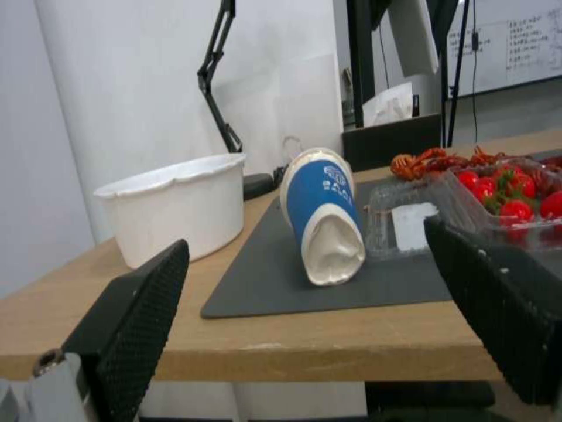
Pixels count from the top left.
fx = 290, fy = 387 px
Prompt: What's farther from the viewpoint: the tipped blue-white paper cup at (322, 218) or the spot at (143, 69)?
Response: the spot at (143, 69)

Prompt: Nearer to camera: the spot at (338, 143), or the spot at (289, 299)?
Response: the spot at (289, 299)

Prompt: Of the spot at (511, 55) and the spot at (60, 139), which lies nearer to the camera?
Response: the spot at (60, 139)

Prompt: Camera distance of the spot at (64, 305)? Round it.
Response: 37 cm

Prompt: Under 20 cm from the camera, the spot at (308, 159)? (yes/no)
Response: no

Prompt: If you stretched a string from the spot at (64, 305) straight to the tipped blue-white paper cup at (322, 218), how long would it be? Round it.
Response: 35 cm

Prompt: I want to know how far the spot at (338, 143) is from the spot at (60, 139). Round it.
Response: 89 cm

